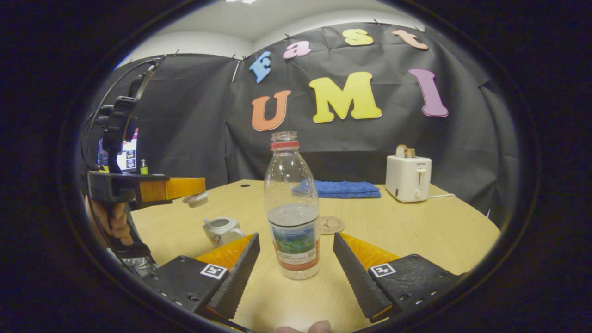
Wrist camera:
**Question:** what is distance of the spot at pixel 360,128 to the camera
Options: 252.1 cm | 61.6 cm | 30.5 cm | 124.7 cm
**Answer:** 61.6 cm

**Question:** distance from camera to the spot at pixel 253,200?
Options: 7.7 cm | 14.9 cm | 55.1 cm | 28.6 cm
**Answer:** 55.1 cm

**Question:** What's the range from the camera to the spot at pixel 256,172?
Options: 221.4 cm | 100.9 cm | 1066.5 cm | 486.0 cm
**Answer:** 100.9 cm

